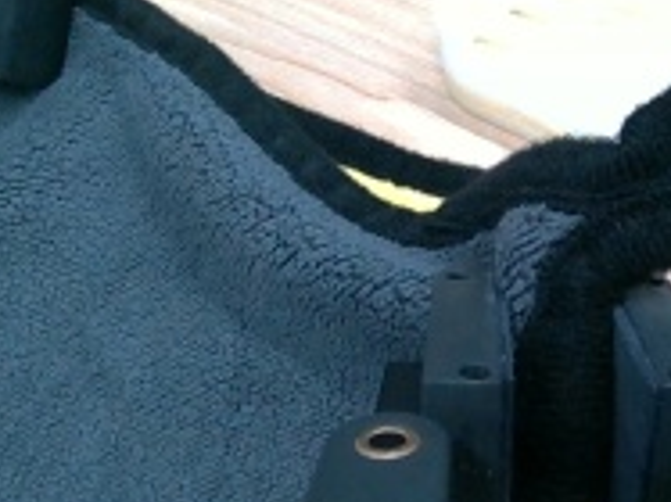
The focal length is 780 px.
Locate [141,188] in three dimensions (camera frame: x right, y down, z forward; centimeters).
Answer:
(-3.7, -1.2, 16.5)

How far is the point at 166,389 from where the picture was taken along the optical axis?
0.471 ft

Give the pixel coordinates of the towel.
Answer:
(48, 389)

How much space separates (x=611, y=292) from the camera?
0.081 meters

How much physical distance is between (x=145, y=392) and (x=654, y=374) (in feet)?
0.330

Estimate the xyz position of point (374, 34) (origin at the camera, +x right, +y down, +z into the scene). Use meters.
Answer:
(0.015, -0.075, 0.277)

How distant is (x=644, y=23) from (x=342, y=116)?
97 mm

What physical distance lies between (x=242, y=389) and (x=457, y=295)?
0.055 meters

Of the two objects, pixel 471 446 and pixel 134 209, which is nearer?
pixel 471 446

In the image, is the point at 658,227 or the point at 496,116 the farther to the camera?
the point at 496,116

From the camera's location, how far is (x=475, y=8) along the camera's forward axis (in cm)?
23.8

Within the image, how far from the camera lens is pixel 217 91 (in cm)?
15.8

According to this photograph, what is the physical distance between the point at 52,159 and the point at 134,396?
0.059 m

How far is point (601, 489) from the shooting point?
82 millimetres

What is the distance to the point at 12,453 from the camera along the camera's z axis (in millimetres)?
148

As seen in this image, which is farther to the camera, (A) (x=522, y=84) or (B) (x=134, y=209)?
(A) (x=522, y=84)

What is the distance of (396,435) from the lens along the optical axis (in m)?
0.070

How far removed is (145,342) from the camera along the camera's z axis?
0.151 meters
